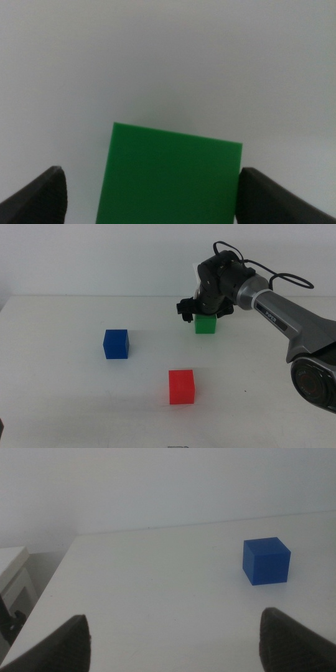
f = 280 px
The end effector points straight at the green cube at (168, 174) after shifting 0.3 in right and 0.4 in up.
